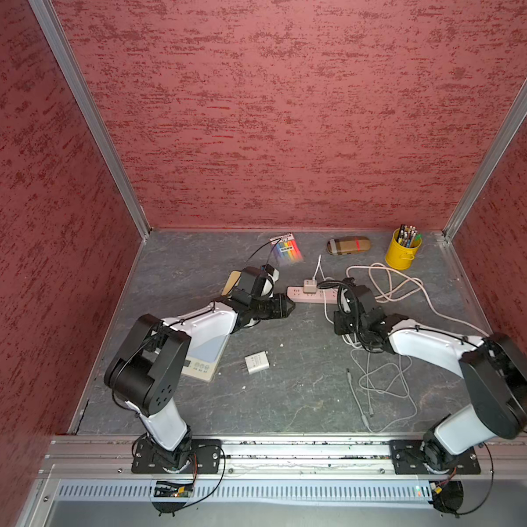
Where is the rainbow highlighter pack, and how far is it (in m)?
(287, 252), 1.155 m
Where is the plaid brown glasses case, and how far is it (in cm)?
(335, 246), 114.8 cm
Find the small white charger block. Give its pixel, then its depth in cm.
(257, 362), 88.2 cm
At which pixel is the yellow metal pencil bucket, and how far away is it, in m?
(398, 256), 1.070 m
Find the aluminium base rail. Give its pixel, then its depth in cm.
(85, 481), 99.6 cm
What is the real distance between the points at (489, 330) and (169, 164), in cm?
117.0
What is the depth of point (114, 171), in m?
1.031
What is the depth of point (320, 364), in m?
0.905
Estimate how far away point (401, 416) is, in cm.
82.0
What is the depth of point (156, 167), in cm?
105.1
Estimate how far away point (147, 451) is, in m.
0.756
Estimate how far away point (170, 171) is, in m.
1.060
